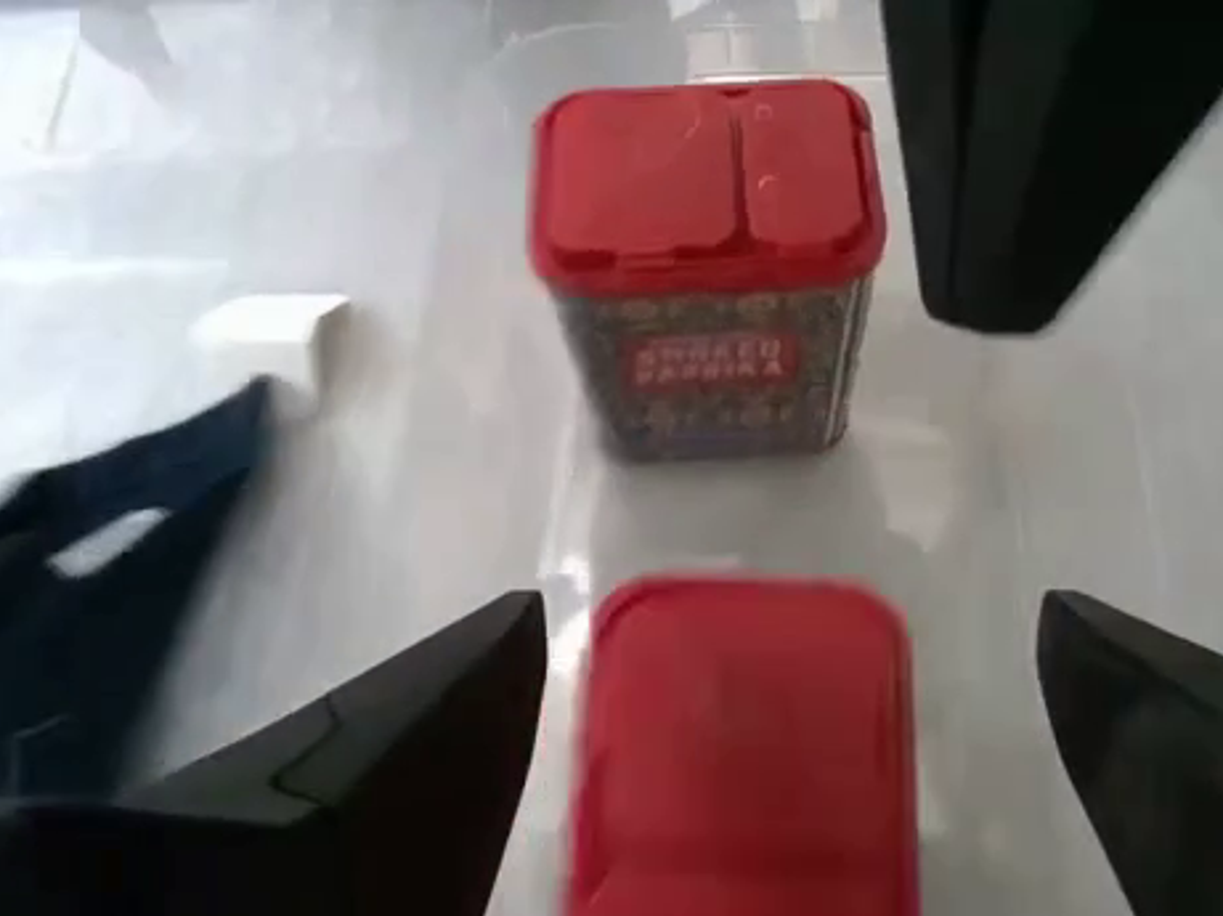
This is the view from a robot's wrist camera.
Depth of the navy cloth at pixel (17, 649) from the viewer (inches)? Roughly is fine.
~7 in
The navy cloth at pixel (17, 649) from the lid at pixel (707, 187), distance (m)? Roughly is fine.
~0.18 m
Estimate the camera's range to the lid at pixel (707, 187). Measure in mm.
~154 mm
